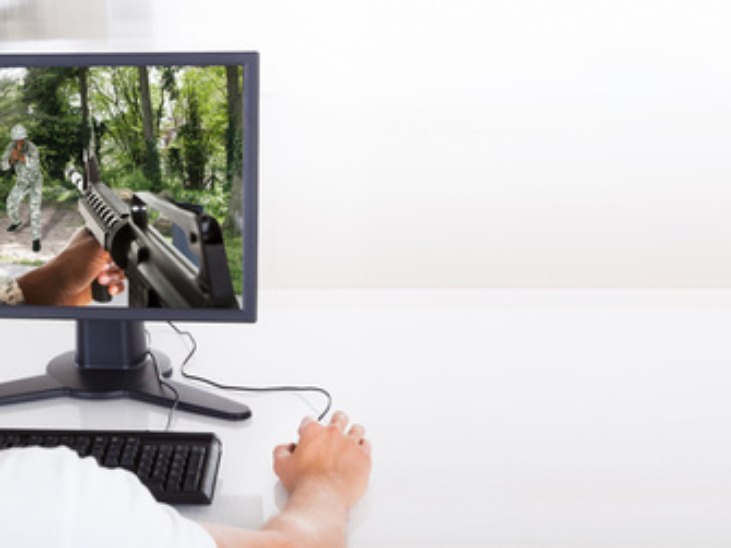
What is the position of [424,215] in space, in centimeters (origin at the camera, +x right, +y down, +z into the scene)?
(23, -22, 401)

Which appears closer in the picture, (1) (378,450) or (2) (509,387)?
(1) (378,450)

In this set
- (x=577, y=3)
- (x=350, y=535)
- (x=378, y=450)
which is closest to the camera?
(x=350, y=535)

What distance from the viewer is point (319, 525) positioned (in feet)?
3.22

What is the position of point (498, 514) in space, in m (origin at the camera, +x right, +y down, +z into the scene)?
(0.13, 0.24, 1.04)

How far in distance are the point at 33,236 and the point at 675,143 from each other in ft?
9.88

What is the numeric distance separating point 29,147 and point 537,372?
0.73m

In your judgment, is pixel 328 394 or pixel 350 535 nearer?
pixel 350 535

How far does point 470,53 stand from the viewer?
3804mm

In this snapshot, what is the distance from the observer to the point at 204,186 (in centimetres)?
132

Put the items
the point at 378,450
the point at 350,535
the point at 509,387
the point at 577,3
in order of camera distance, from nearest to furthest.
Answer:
the point at 350,535
the point at 378,450
the point at 509,387
the point at 577,3

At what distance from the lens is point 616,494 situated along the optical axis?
108 centimetres

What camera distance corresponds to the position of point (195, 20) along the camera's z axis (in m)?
3.66

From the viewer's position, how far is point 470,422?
1287 mm

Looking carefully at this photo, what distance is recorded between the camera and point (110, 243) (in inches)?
52.9

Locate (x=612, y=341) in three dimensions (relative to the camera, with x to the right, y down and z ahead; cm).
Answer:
(38, 10, 159)

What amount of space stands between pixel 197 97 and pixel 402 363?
1.56 feet

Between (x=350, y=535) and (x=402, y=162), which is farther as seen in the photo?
(x=402, y=162)

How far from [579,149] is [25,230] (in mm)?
2860

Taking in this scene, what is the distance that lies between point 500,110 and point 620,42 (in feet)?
1.62

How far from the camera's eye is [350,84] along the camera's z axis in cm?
380

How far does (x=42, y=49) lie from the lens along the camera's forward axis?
351 cm

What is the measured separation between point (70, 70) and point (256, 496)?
23.7 inches
